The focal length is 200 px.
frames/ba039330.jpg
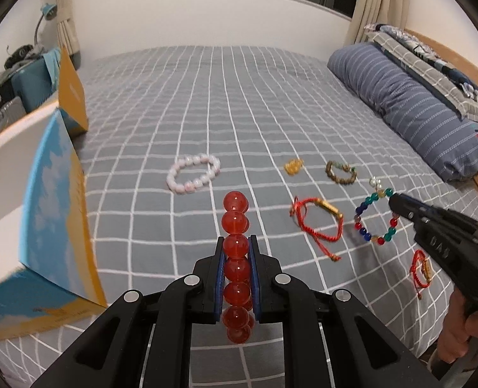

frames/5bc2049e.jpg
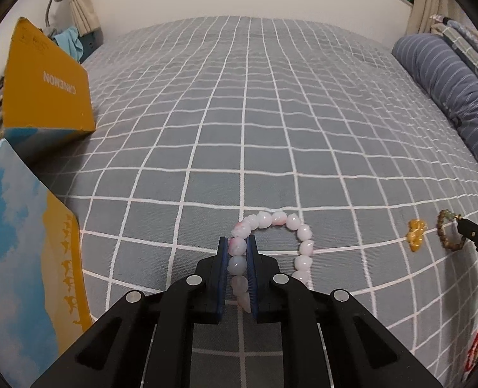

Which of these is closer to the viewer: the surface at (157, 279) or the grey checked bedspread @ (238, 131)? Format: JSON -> {"estimate": "surface at (157, 279)"}
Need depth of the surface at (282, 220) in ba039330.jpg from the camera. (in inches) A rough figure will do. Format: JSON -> {"estimate_in": 9}
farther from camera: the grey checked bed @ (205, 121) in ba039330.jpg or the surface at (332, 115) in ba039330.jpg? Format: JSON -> {"estimate": "surface at (332, 115) in ba039330.jpg"}
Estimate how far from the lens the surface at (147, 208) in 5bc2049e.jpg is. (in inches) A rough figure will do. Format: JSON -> {"estimate_in": 6}
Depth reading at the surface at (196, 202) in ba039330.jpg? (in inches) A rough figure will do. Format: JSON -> {"estimate_in": 9}
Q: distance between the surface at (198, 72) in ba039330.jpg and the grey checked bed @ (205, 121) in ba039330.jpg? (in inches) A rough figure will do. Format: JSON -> {"estimate_in": 17}
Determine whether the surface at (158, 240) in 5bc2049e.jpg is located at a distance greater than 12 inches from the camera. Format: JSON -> {"estimate": false}
